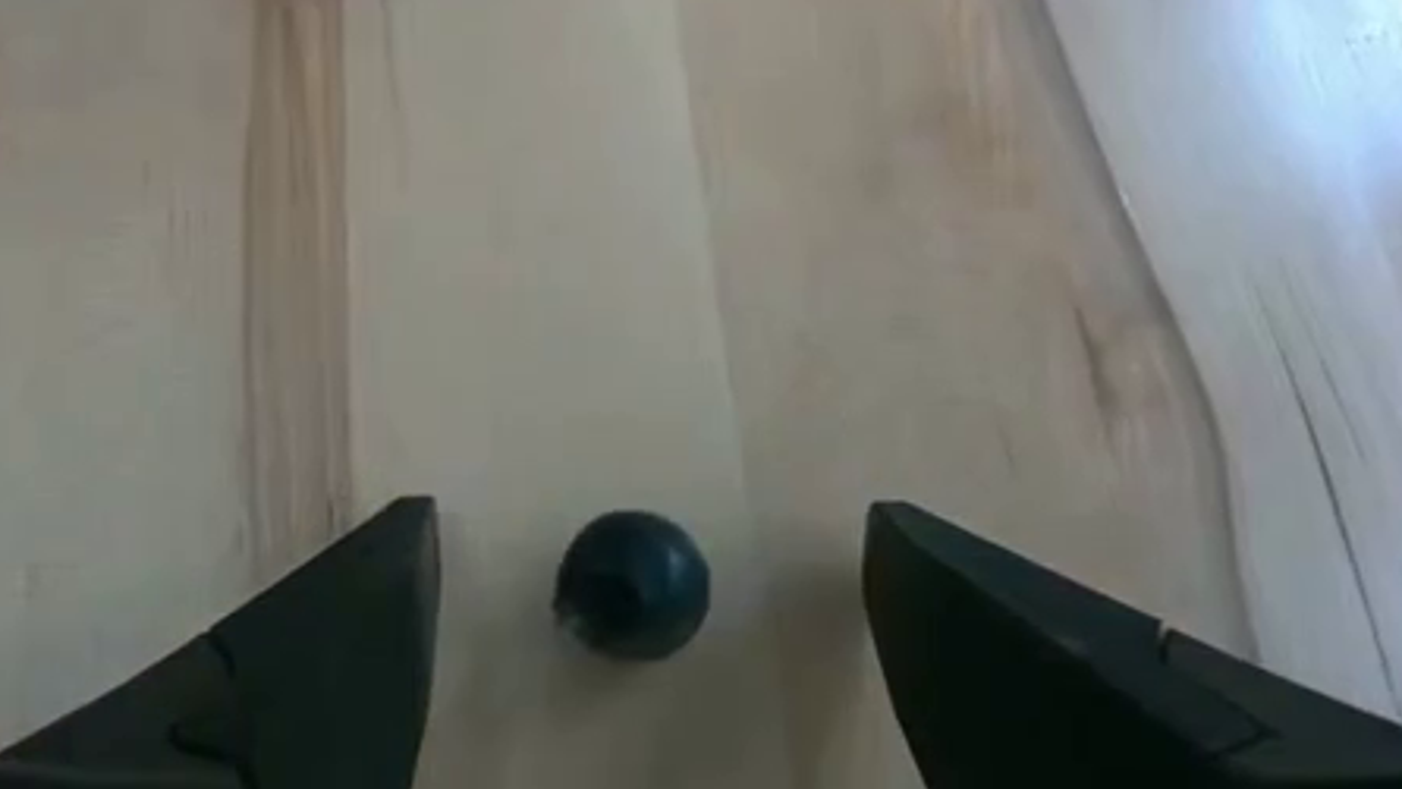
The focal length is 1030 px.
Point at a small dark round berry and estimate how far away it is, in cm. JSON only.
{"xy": [630, 583], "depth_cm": 10.5}
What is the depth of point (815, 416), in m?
0.121
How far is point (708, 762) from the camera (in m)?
0.107
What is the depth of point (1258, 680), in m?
0.070
